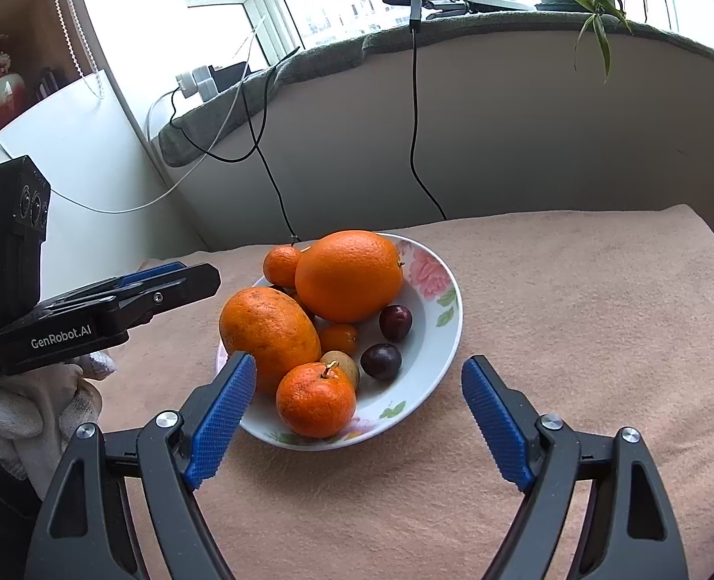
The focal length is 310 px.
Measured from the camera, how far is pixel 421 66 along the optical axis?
0.936 ft

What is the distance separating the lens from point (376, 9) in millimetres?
765

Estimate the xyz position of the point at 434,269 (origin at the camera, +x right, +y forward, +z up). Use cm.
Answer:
(5.3, 20.8, 1.4)

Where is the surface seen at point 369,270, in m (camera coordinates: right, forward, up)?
(0.008, 0.191, 0.012)

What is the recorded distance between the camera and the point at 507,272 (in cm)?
21.9

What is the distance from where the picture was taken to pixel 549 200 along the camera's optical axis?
0.362 metres

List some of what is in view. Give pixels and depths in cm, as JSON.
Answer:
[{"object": "pinkish table cloth", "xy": [582, 335], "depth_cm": 16.2}]

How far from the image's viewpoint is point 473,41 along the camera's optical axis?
0.809 feet

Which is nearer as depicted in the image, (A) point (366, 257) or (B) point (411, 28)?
(A) point (366, 257)

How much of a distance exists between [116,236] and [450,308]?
21.83 inches

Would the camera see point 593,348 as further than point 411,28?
No

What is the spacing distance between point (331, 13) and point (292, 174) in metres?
0.912

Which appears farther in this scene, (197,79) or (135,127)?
(135,127)

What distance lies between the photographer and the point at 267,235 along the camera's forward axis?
0.542m

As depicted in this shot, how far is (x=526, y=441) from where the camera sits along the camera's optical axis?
0.210 ft

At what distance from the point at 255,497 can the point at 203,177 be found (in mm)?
513

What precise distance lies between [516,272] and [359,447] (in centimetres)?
16.7

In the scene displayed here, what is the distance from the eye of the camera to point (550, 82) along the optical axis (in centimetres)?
25.1
